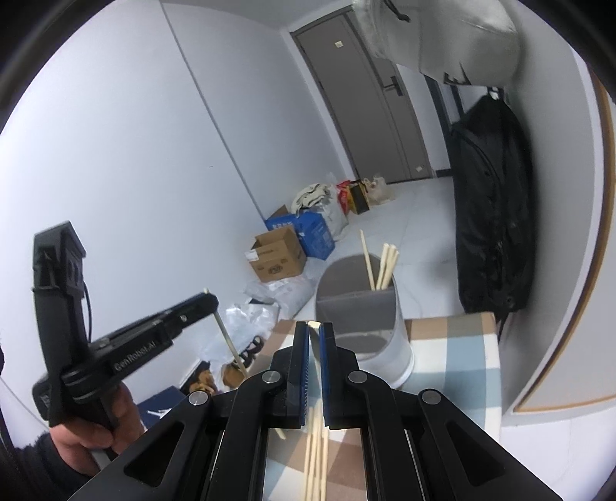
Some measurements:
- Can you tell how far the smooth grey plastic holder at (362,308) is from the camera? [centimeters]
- Roughly 29.3 cm from the viewpoint.
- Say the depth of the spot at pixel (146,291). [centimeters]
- 84.6 cm or so.
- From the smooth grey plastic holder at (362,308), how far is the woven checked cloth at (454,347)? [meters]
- Approximately 0.171 m.
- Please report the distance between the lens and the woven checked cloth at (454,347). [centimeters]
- Roughly 30.5 cm.
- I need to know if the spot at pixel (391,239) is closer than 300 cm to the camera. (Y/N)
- Y
